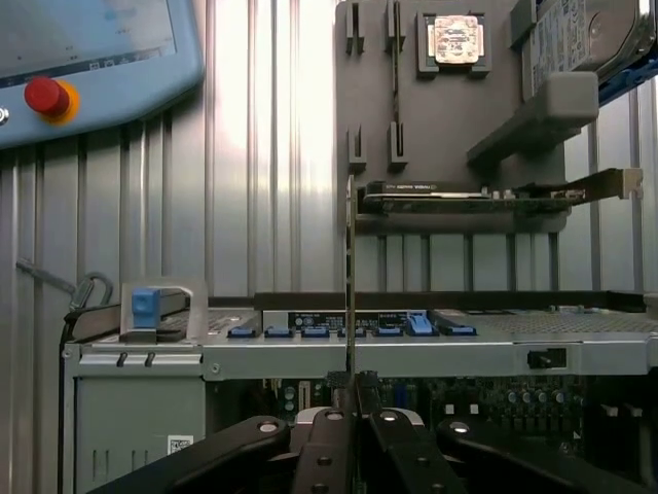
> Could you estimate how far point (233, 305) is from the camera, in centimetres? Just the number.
36.5
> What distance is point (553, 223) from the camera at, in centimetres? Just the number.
36.9
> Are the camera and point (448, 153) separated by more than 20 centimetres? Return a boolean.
true
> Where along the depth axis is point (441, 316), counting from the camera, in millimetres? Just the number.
311
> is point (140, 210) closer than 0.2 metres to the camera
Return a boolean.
false
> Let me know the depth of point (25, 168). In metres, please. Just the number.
0.373
